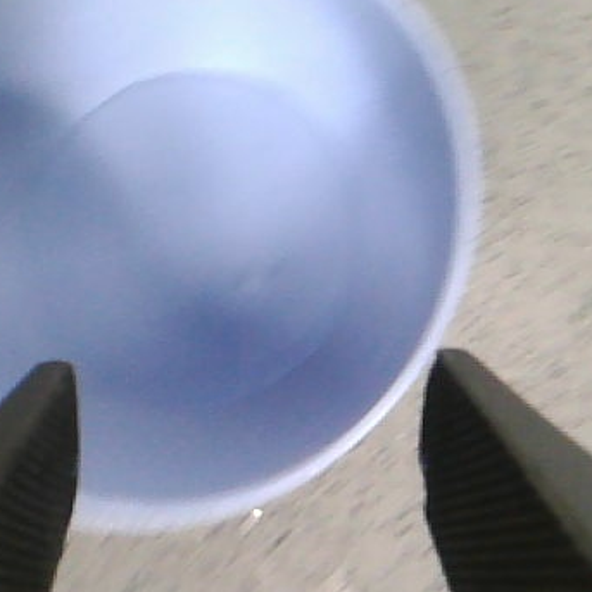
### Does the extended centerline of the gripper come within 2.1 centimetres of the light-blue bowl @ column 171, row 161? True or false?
False.

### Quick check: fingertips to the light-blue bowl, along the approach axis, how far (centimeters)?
About 16.5 centimetres.

